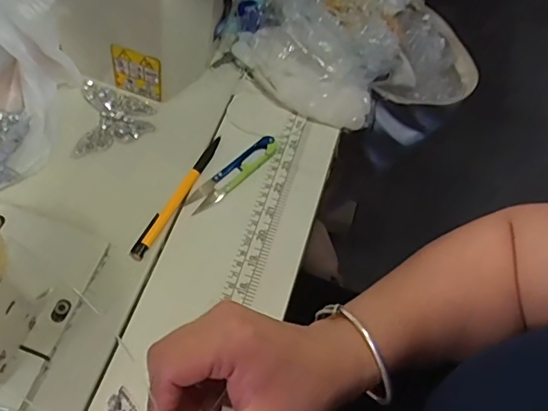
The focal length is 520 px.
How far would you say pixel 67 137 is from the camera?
46.3 centimetres

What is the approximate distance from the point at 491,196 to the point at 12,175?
5.246 ft

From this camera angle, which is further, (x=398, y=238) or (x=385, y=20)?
(x=398, y=238)

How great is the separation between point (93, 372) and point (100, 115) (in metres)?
0.234

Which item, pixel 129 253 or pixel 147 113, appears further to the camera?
pixel 147 113

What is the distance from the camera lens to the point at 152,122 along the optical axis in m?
0.489

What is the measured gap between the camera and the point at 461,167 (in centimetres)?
172.3

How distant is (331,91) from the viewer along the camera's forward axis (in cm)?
49.4

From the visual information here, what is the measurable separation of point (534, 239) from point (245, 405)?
0.763ft

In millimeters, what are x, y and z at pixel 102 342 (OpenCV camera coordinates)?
(-132, 105, 392)

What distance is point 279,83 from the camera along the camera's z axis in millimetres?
506

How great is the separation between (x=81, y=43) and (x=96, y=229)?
0.579 feet

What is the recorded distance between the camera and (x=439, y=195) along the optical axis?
1.791m

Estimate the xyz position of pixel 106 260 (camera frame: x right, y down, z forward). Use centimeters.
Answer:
(-13.7, 4.5, 41.9)

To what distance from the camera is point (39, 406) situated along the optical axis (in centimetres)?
35.6

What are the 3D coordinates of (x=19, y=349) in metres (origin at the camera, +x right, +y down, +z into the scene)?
(-0.185, 0.104, 0.367)

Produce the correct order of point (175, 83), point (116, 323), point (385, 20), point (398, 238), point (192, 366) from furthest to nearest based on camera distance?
point (398, 238), point (385, 20), point (175, 83), point (116, 323), point (192, 366)

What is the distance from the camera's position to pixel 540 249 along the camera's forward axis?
366 mm

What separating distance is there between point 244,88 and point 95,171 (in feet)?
0.573

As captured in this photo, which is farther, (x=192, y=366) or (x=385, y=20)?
(x=385, y=20)

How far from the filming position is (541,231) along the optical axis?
373mm

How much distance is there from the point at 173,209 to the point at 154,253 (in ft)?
0.143

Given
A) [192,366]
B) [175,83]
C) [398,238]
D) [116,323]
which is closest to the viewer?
[192,366]
